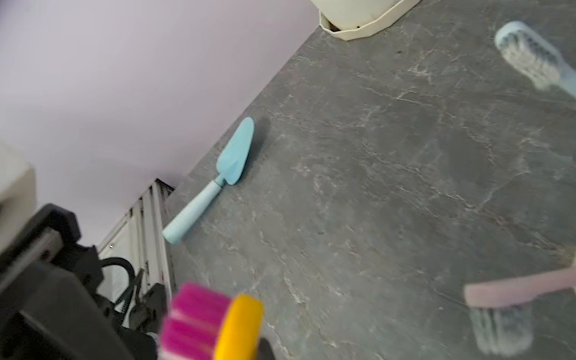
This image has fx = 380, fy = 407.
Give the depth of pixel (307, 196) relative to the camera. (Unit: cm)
about 42.4 centimetres

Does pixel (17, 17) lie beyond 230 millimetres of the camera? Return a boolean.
true

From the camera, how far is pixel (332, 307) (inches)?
about 13.8 inches

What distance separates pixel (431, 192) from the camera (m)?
about 0.341 metres

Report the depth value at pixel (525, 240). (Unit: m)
about 0.286 metres

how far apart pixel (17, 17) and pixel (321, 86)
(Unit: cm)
about 42.9 centimetres

